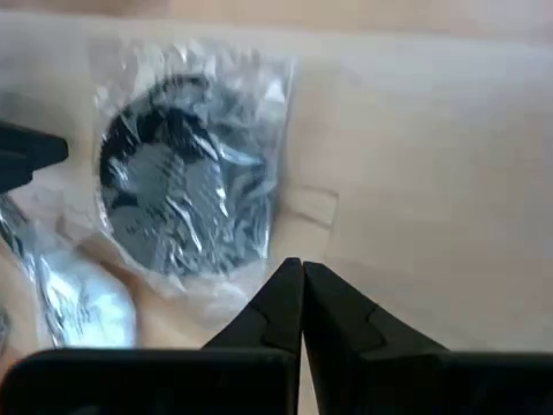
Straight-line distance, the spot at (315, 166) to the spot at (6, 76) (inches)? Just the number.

8.4

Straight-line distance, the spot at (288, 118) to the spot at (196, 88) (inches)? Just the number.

1.5

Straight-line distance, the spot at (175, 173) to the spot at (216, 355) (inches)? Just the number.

4.4

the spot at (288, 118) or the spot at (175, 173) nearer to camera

spot at (288, 118)

